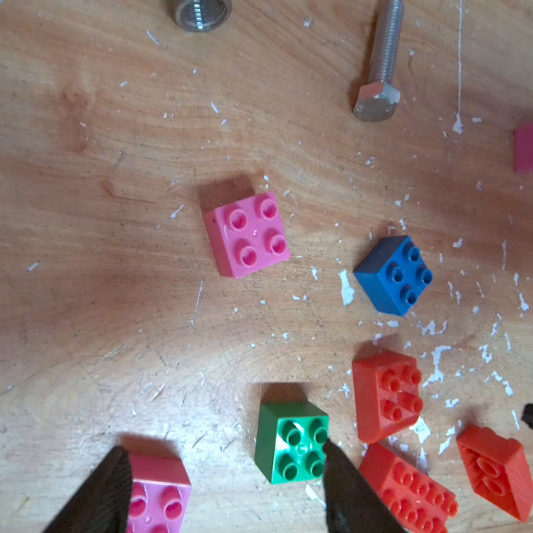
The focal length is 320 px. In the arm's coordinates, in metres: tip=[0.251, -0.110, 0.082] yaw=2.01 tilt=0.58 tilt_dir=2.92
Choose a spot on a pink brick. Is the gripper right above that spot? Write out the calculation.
Pink brick: pixel (154, 503)
Going straight down, the gripper lands at: (169, 386)
Error right in the image: about -0.011 m
Error up in the image: about -0.041 m
Image right, in the arm's axes = (cos(yaw), sin(yaw)) = (cos(2.01), sin(2.01)) = (-0.425, 0.905)
Image up, in the arm's axes = (-sin(yaw), cos(yaw)) = (-0.905, -0.425)
Move = error right * image right + error up * image up = -0.011 * (-0.425, 0.905) + (-0.041) * (-0.905, -0.425) = (0.042, 0.007) m
New position = tip + move = (0.251, -0.110) + (0.042, 0.007) = (0.293, -0.103) m
Distance to move = sqrt(0.042^2 + 0.007^2) = 0.043 m
Lined up (within 0.02 m)? 0.043 >= 0.02, so no
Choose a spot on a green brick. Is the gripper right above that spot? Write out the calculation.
Green brick: pixel (294, 443)
Going straight down, the gripper lands at: (169, 386)
Error right in the image: about 0.057 m
Error up in the image: about -0.028 m
Image right, in the arm's axes = (cos(yaw), sin(yaw)) = (cos(2.01), sin(2.01)) = (-0.425, 0.905)
Image up, in the arm's axes = (-sin(yaw), cos(yaw)) = (-0.905, -0.425)
Move = error right * image right + error up * image up = 0.057 * (-0.425, 0.905) + (-0.028) * (-0.905, -0.425) = (0.001, 0.063) m
New position = tip + move = (0.251, -0.110) + (0.001, 0.063) = (0.252, -0.047) m
Distance to move = sqrt(0.001^2 + 0.063^2) = 0.063 m
Lined up (within 0.02 m)? 0.063 >= 0.02, so no
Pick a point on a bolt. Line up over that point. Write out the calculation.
Bolt: pixel (376, 64)
Going straight down, the gripper lands at: (169, 386)
Error right in the image: about 0.117 m
Error up in the image: about 0.160 m
Image right, in the arm's axes = (cos(yaw), sin(yaw)) = (cos(2.01), sin(2.01)) = (-0.425, 0.905)
Image up, in the arm's axes = (-sin(yaw), cos(yaw)) = (-0.905, -0.425)
Move = error right * image right + error up * image up = 0.117 * (-0.425, 0.905) + 0.160 * (-0.905, -0.425) = (-0.195, 0.038) m
New position = tip + move = (0.251, -0.110) + (-0.195, 0.038) = (0.056, -0.072) m
Distance to move = sqrt((-0.195)^2 + 0.038^2) = 0.199 m
Already lined up (within 0.02 m)? 0.199 >= 0.02, so no
